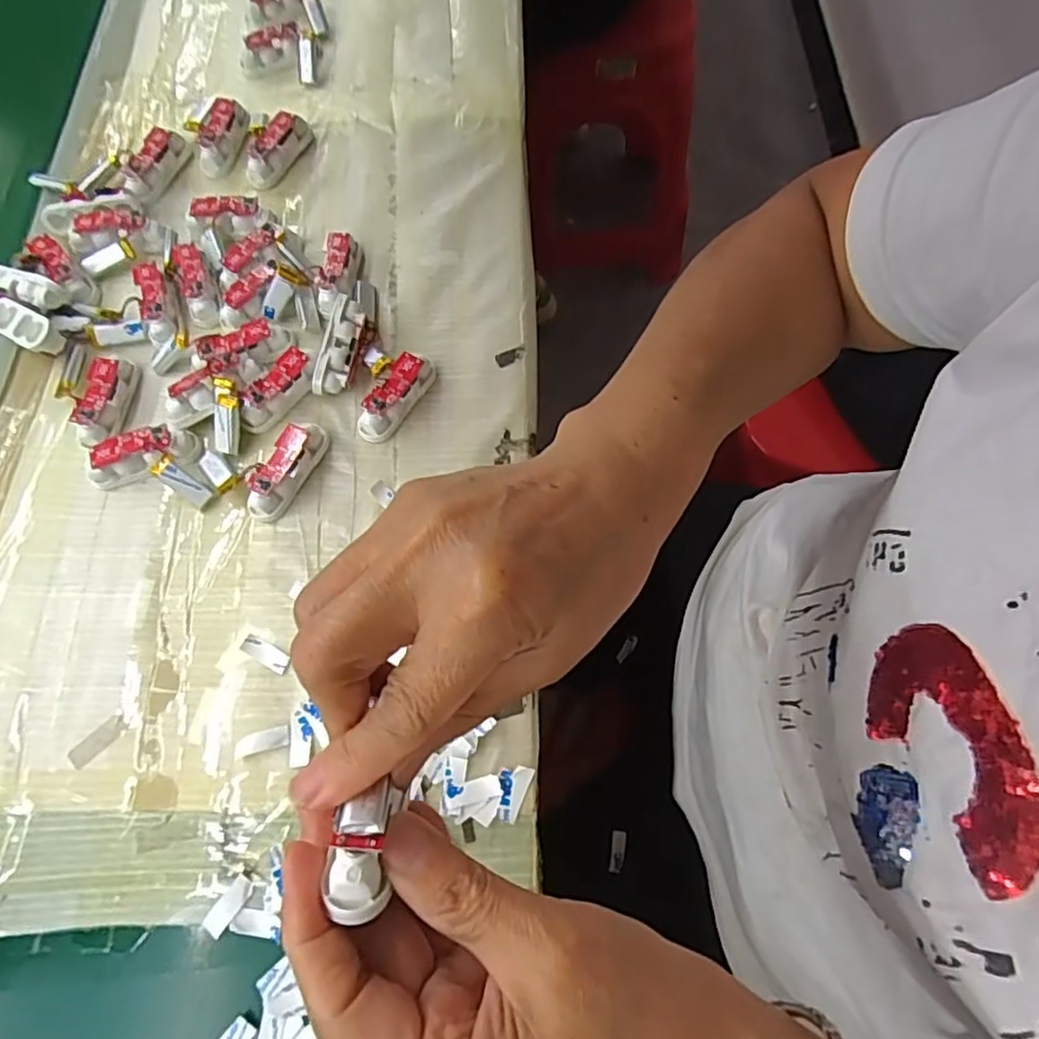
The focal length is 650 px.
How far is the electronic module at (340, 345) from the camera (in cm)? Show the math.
Endpoints: (358, 300), (321, 396)
True span ≈ 6.2 cm
Span in pixels = √((358 − 321)² + (396 − 300)²) = 103 px
Distance from the camera = focal length × true span / span in pixels = 650 × 6.2 / 103 = 39.1 cm
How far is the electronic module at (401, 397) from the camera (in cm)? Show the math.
Endpoints: (425, 358), (361, 438)
True span ≈ 6.1 cm
Span in pixels = √((425 − 361)² + (438 − 358)²) = 102 px
Distance from the camera = focal length × true span / span in pixels = 650 × 6.1 / 102 = 38.9 cm
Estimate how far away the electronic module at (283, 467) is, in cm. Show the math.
Endpoints: (318, 425), (251, 512)
True span ≈ 6.2 cm
Span in pixels = √((318 − 251)² + (512 − 425)²) = 110 px
Distance from the camera = focal length × true span / span in pixels = 650 × 6.2 / 110 = 36.6 cm
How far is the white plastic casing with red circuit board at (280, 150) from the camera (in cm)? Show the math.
Endpoints: (301, 117), (248, 181)
True span ≈ 5.9 cm
Span in pixels = √((301 − 248)² + (181 − 117)²) = 83 px
Distance from the camera = focal length × true span / span in pixels = 650 × 5.9 / 83 = 46.2 cm
